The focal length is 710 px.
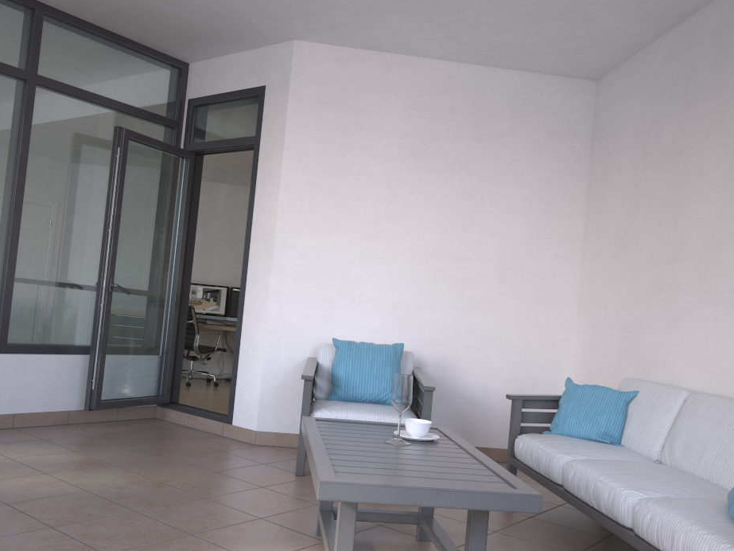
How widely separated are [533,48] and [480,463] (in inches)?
127

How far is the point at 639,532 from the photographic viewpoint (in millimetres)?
2637

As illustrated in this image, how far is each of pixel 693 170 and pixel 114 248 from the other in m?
3.78

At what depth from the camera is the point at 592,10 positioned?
13.8 feet

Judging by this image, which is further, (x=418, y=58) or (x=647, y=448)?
(x=418, y=58)

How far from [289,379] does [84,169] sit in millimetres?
2142

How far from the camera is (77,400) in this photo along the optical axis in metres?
5.09

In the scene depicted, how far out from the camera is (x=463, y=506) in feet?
7.17

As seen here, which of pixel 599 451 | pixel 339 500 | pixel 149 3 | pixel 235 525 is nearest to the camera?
pixel 339 500

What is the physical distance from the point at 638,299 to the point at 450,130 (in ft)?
5.95

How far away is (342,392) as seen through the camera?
4518mm

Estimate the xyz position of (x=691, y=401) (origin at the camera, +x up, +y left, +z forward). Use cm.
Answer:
(-61, -157, 343)

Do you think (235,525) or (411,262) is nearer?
(235,525)

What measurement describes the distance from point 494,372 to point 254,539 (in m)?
2.66

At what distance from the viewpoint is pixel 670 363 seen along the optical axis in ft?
13.1

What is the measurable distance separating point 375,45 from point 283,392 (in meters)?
2.55

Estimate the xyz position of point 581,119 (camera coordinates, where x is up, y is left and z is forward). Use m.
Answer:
(1.17, -1.62, 5.35)

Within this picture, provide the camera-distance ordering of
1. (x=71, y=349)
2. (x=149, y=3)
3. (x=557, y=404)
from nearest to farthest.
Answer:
(x=557, y=404) < (x=149, y=3) < (x=71, y=349)

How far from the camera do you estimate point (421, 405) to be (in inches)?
180

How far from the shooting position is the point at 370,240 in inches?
201

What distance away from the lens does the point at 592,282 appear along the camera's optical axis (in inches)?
201

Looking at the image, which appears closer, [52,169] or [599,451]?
[599,451]

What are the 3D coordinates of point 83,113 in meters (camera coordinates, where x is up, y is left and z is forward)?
(1.18, 2.06, 5.12)
